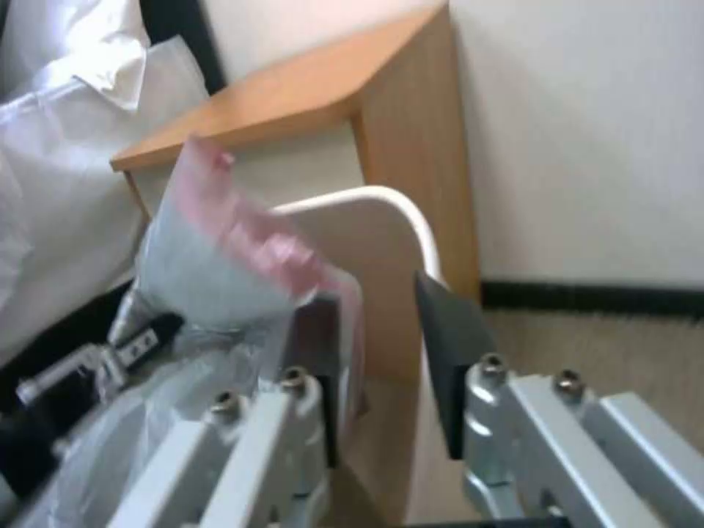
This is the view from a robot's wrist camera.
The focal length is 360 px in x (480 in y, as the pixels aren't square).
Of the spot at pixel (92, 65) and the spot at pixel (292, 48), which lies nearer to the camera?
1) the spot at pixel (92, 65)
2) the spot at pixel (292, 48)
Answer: 1
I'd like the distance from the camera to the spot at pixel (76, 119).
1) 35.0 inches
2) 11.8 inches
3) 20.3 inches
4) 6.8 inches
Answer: 3
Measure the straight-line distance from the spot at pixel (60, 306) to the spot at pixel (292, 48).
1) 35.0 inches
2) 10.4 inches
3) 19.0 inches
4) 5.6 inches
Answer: 3
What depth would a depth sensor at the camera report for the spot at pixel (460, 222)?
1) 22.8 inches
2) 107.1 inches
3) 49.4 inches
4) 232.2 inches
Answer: 1
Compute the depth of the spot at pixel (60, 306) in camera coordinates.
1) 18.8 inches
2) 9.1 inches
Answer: 1
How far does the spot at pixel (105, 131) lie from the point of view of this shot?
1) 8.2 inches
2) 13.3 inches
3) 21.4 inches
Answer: 3
